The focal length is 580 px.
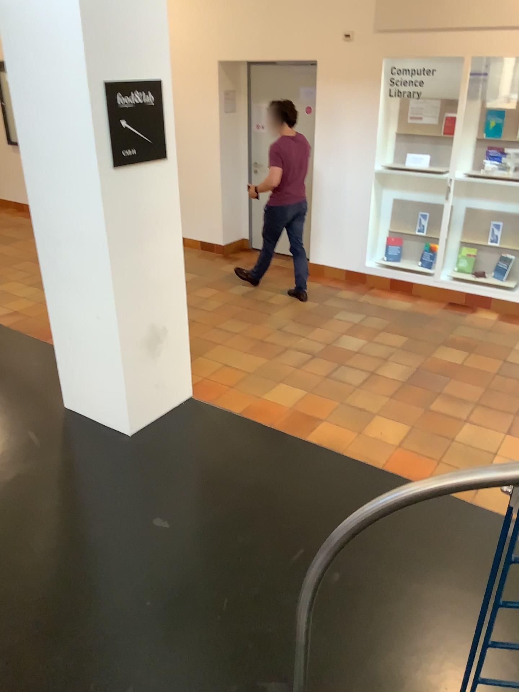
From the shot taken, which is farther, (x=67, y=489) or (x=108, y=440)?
(x=108, y=440)

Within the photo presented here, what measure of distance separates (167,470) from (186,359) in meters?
0.89

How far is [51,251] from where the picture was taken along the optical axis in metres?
3.35

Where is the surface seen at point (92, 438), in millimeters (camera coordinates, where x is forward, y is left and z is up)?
(3533, 1022, -611)

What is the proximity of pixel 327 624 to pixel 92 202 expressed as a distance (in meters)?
2.26

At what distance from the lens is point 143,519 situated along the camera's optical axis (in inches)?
114

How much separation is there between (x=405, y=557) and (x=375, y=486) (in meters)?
0.53

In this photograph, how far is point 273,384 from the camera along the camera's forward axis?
4.12 meters

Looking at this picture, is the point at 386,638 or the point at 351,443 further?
the point at 351,443

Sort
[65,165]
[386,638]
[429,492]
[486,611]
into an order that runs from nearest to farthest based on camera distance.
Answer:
[429,492], [486,611], [386,638], [65,165]

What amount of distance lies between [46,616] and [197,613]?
2.05 ft

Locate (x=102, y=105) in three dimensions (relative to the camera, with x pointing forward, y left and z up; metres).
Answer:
(2.81, 0.76, 1.14)

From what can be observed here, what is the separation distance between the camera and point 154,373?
3594 millimetres

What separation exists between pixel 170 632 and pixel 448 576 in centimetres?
123

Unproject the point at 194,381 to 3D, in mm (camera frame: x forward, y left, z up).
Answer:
(4172, 462, -310)

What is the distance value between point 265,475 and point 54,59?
239 centimetres

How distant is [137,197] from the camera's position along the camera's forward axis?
311 cm

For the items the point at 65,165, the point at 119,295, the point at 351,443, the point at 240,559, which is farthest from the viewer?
the point at 351,443

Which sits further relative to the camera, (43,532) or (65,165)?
(65,165)

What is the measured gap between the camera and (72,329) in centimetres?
352

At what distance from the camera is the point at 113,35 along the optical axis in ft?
9.04

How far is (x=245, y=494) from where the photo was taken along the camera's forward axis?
3.07 metres

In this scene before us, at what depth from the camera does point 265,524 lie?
2.88 meters
